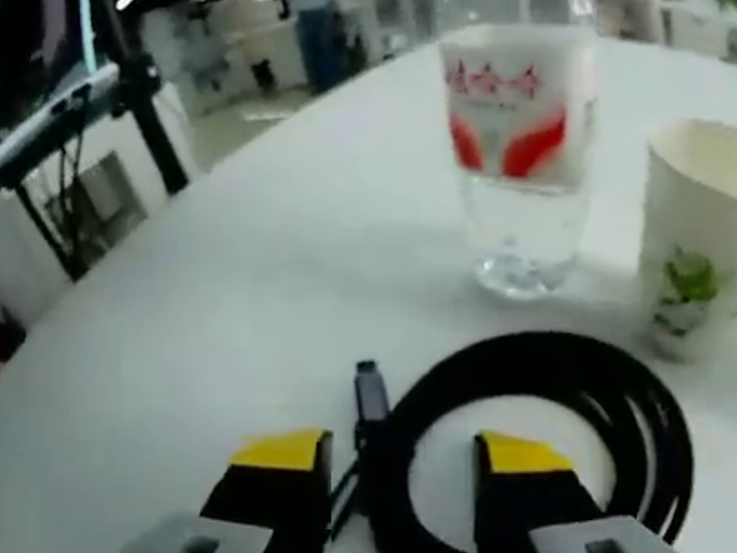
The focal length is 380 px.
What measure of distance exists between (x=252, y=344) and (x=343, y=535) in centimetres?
10.1

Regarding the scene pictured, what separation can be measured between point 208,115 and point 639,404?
477.5 cm

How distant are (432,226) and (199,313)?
0.467ft

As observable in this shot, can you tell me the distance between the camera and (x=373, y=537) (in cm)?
10.5

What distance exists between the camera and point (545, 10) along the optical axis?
83mm

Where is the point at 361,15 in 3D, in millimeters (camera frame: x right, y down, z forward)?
(-97, -2238, 2773)

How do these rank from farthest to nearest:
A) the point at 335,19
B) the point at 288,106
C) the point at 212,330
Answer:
the point at 288,106 > the point at 335,19 > the point at 212,330

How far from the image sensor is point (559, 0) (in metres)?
0.081

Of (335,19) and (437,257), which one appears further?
(335,19)

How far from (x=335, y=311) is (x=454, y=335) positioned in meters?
0.058

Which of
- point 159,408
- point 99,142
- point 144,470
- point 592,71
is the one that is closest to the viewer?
point 592,71

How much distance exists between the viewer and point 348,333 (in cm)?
17.2

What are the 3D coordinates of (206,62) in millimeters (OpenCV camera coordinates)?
(-2085, -2659, 4019)

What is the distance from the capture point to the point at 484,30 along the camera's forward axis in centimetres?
9.4

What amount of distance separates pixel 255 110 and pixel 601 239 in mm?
3979

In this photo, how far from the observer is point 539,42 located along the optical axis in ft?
0.289

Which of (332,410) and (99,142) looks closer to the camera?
(332,410)

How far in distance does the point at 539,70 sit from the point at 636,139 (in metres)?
0.232

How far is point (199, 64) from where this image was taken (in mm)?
3997

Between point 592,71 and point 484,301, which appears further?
point 484,301

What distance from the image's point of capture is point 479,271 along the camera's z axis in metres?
0.172

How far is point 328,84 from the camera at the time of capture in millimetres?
3090

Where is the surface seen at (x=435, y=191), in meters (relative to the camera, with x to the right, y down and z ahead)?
(0.043, -0.054, 0.242)
